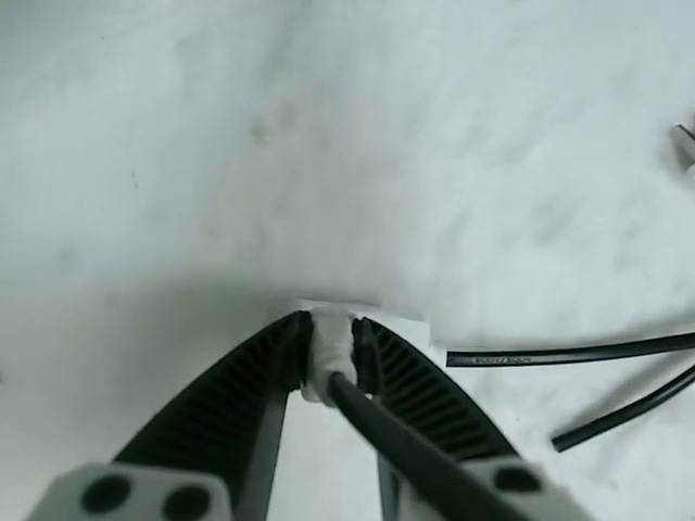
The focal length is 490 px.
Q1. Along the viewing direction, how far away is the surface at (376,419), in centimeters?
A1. 8.3 centimeters.

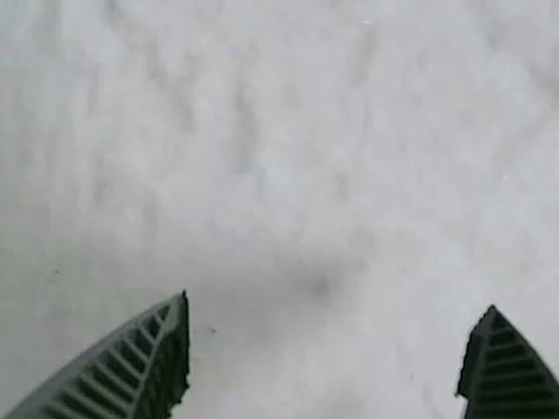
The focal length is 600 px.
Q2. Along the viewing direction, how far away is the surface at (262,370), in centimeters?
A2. 14.6 centimeters.

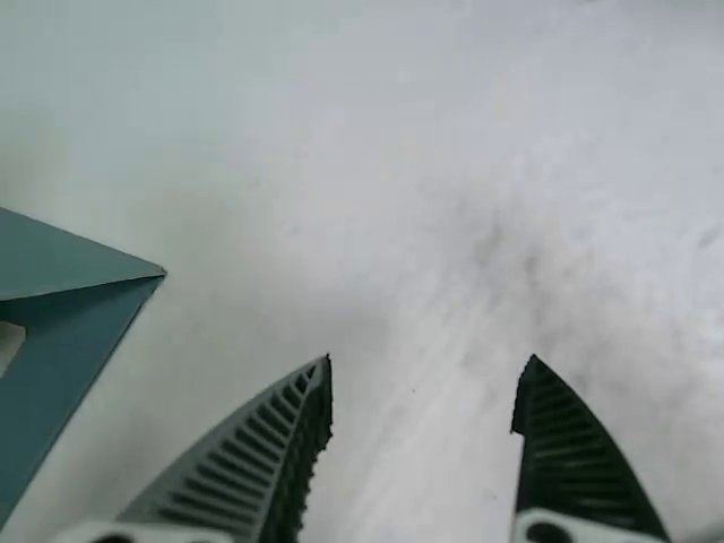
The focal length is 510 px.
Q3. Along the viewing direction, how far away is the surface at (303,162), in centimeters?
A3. 22.0 centimeters.

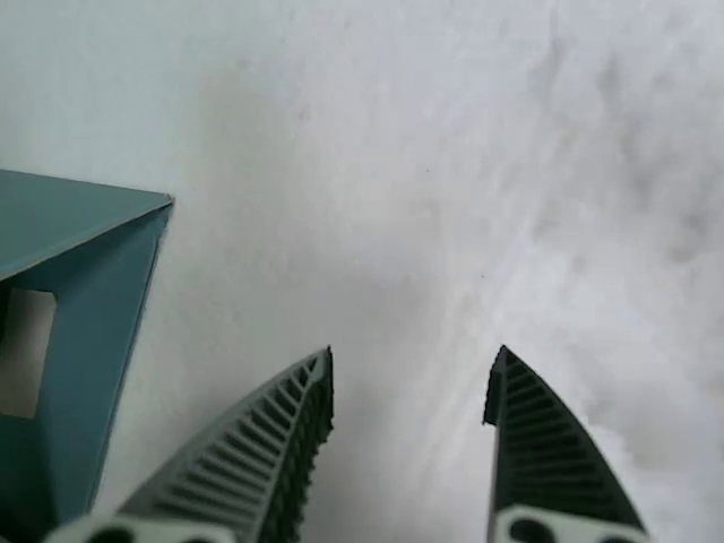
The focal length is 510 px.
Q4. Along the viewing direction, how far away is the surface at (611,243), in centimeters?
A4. 14.7 centimeters.

